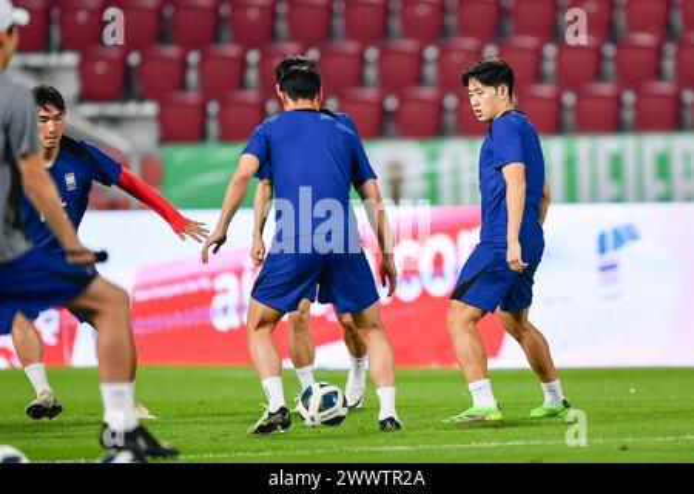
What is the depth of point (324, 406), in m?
8.961
